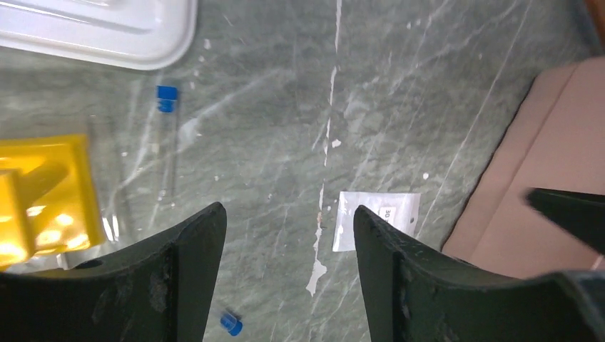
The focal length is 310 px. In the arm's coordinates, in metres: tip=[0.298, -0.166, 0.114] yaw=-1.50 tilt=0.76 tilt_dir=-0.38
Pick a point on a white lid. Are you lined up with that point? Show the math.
White lid: pixel (129, 33)
Spot straight below the gripper: (242, 167)
Error right in the picture ≈ -0.070 m
Error up in the picture ≈ 0.090 m
Picture right, in the arm's axes = (cos(yaw), sin(yaw)) = (cos(-1.50), sin(-1.50)) = (0.071, -0.997)
Picture up, in the arm's axes = (-sin(yaw), cos(yaw)) = (0.997, 0.071)
Move = error right × picture right + error up × picture up = -0.070 × (0.071, -0.997) + 0.090 × (0.997, 0.071) = (0.085, 0.076) m
Goal = tip + move = (0.298, -0.166) + (0.085, 0.076) = (0.383, -0.090) m
Distance to move = √(0.085² + 0.076²) = 0.114 m
Lined up (within 0.02 m)? 0.114 ≥ 0.02, so no
